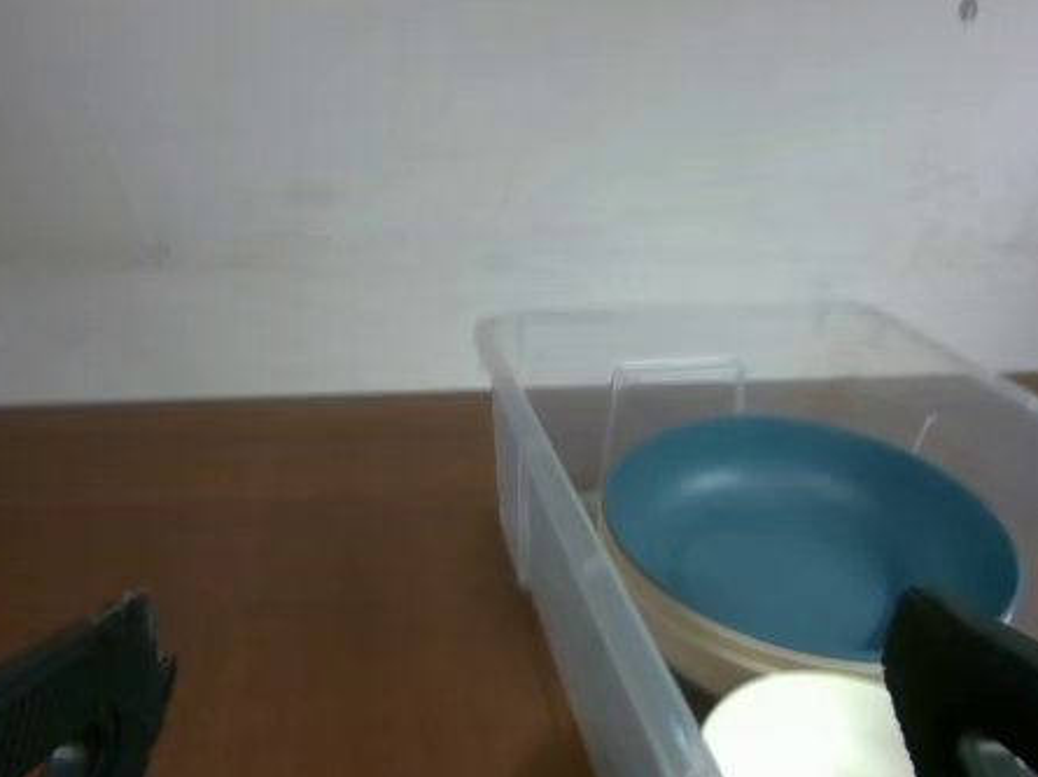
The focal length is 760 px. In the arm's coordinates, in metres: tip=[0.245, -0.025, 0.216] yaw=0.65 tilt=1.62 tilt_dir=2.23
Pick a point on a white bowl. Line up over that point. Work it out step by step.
White bowl: pixel (803, 726)
Spot straight below the gripper: below the image
Error right in the image ≈ 0.116 m
Error up in the image ≈ 0.141 m
Image right, in the arm's axes = (cos(yaw), sin(yaw)) = (cos(0.65), sin(0.65)) = (0.796, 0.605)
Image up, in the arm's axes = (-sin(yaw), cos(yaw)) = (-0.605, 0.796)
Move = error right × image right + error up × image up = 0.116 × (0.796, 0.605) + 0.141 × (-0.605, 0.796) = (0.007, 0.182) m
Target = tip + move = (0.245, -0.025) + (0.007, 0.182) = (0.252, 0.157) m
Distance to move = √(0.007² + 0.182²) = 0.182 m
Lined up to begin with (within 0.02 m)? 0.182 ≥ 0.02, so no
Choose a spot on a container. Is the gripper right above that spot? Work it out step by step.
Container: pixel (607, 376)
Spot straight below the gripper: below the image
Error right in the image ≈ 0.054 m
Error up in the image ≈ 0.370 m
Image right, in the arm's axes = (cos(yaw), sin(yaw)) = (cos(0.65), sin(0.65)) = (0.796, 0.605)
Image up, in the arm's axes = (-sin(yaw), cos(yaw)) = (-0.605, 0.796)
Move = error right × image right + error up × image up = 0.054 × (0.796, 0.605) + 0.370 × (-0.605, 0.796) = (-0.181, 0.327) m
Target = tip + move = (0.245, -0.025) + (-0.181, 0.327) = (0.064, 0.302) m
Distance to move = √((-0.181)² + 0.327²) = 0.374 m
Lined up (within 0.02 m)? 0.374 ≥ 0.02, so no
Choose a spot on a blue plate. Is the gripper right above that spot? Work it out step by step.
Blue plate: pixel (782, 521)
Spot straight below the gripper: below the image
Error right in the image ≈ 0.162 m
Error up in the image ≈ 0.310 m
Image right, in the arm's axes = (cos(yaw), sin(yaw)) = (cos(0.65), sin(0.65)) = (0.796, 0.605)
Image up, in the arm's axes = (-sin(yaw), cos(yaw)) = (-0.605, 0.796)
Move = error right × image right + error up × image up = 0.162 × (0.796, 0.605) + 0.310 × (-0.605, 0.796) = (-0.059, 0.345) m
Target = tip + move = (0.245, -0.025) + (-0.059, 0.345) = (0.186, 0.320) m
Distance to move = √((-0.059)² + 0.345²) = 0.350 m
Lined up (within 0.02 m)? 0.350 ≥ 0.02, so no
